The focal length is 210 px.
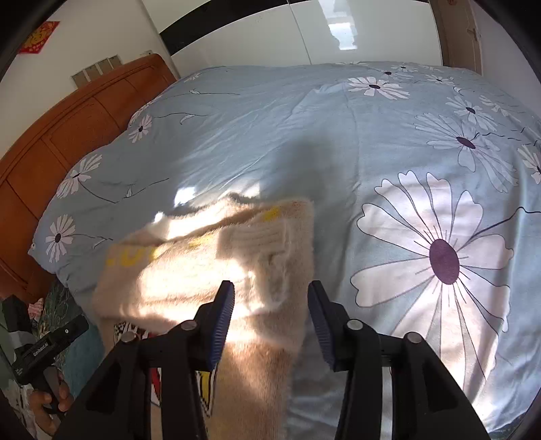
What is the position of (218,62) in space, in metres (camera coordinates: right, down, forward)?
(-0.398, -1.316, 1.173)

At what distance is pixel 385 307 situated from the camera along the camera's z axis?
5.73 inches

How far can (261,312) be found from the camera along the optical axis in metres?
0.146

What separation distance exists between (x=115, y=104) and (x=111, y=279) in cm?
112.5

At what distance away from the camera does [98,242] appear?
45.6 centimetres

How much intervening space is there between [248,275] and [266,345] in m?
0.057

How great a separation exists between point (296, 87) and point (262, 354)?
2.644 feet

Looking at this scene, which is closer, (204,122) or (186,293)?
(186,293)

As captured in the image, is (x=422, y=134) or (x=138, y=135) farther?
(x=138, y=135)

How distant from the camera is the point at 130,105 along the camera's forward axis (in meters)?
0.835

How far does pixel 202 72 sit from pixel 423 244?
4.711 ft

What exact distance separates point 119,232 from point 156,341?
1.622ft

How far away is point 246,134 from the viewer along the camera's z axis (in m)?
0.471

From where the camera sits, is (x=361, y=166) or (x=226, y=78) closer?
(x=361, y=166)

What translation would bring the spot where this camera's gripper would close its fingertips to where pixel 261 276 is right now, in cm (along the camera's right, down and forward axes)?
(-0.7, -0.4, 2.4)

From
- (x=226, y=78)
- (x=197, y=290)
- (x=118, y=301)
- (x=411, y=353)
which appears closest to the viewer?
(x=411, y=353)

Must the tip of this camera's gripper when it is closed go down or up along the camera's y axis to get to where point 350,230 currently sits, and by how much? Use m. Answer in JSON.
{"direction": "up", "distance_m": 0.039}

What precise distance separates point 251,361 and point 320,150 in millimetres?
315

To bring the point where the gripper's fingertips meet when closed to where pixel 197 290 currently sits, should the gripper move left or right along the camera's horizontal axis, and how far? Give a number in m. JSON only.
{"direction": "left", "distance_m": 0.067}

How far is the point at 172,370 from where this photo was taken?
0.053 metres

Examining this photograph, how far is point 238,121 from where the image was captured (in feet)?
1.839

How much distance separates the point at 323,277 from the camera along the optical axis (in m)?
0.183

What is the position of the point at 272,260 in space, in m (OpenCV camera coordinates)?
(0.002, 0.021, 0.158)

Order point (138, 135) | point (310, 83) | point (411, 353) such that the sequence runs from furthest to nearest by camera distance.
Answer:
point (138, 135) → point (310, 83) → point (411, 353)

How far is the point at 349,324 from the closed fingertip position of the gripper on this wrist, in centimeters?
6.2

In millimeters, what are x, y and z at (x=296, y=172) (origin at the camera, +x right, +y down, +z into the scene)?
(40, -90, 300)

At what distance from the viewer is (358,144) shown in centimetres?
30.1
